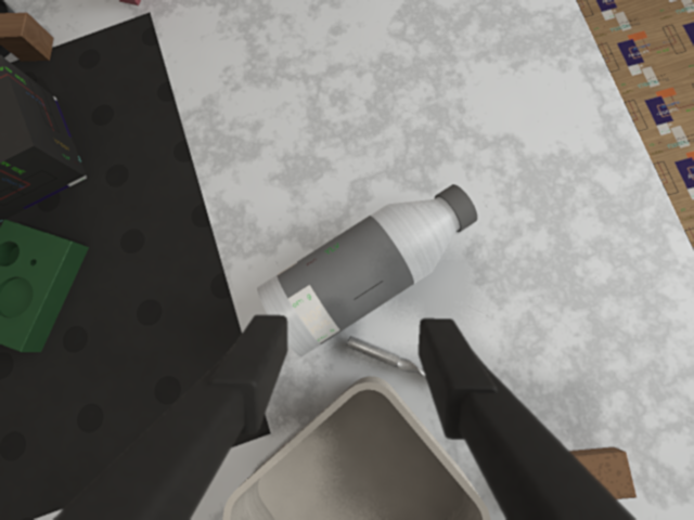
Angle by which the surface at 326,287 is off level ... 7 deg
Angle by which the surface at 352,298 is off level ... 38 deg
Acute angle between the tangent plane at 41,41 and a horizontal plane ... 90 deg
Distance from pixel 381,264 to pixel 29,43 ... 0.35 meters
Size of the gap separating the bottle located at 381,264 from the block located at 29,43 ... 0.29 meters
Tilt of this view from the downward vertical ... 13 deg
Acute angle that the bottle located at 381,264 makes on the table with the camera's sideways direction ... 33 deg
